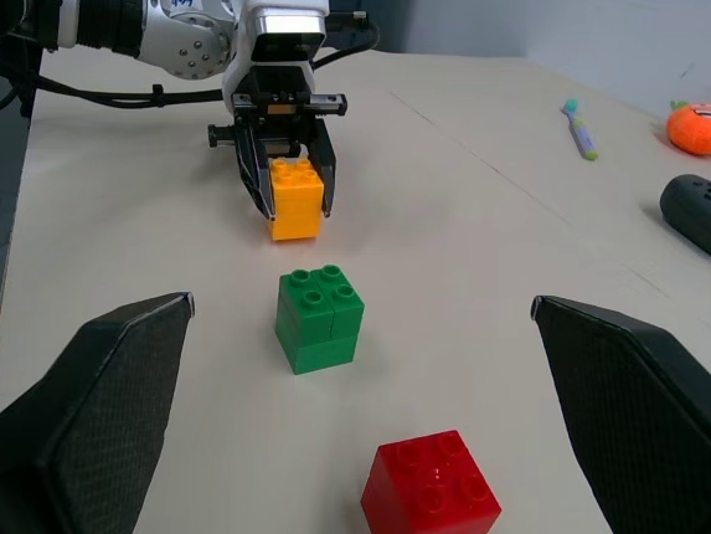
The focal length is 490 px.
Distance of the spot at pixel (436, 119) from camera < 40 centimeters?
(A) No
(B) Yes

(A) No

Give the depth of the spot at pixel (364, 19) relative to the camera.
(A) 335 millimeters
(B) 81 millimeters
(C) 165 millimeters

(A) 335 millimeters

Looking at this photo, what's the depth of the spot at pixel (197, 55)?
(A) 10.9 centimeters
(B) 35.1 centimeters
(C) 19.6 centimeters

(B) 35.1 centimeters

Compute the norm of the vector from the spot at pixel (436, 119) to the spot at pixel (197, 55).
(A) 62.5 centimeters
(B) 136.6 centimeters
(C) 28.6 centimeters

(C) 28.6 centimeters

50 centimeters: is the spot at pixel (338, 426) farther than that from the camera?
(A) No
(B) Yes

(A) No

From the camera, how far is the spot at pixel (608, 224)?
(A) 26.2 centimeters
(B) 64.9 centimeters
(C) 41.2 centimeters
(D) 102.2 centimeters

(C) 41.2 centimeters

